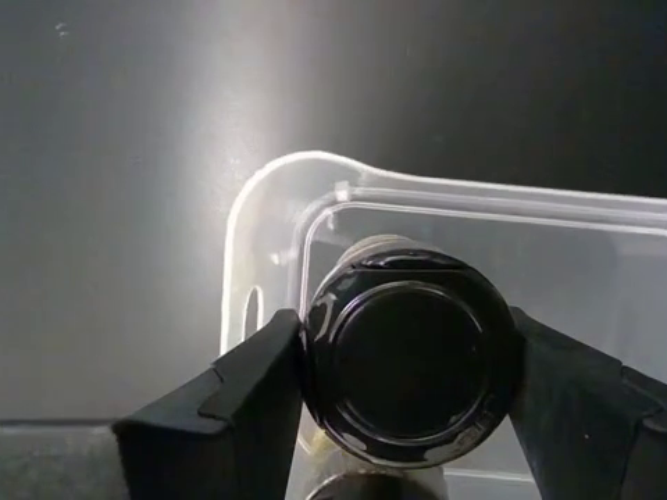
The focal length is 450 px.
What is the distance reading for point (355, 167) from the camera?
0.662 ft

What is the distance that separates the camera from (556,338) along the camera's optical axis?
0.271 feet

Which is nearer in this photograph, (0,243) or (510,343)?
(510,343)

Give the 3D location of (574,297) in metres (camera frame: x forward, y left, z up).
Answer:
(0.197, -0.110, -0.022)

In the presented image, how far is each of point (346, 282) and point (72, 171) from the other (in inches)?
6.79

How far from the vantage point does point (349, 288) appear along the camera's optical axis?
0.093m

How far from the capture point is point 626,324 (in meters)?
0.197

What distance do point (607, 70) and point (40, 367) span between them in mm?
294

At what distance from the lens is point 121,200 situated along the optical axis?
0.209m

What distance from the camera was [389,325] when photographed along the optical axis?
9.1 cm

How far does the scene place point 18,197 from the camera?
8.34 inches

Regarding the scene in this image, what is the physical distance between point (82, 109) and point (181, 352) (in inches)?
4.67

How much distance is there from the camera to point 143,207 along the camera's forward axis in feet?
0.686

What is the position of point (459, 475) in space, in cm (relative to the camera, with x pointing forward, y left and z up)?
(20.2, -5.8, -10.4)

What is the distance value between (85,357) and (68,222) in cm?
6.4

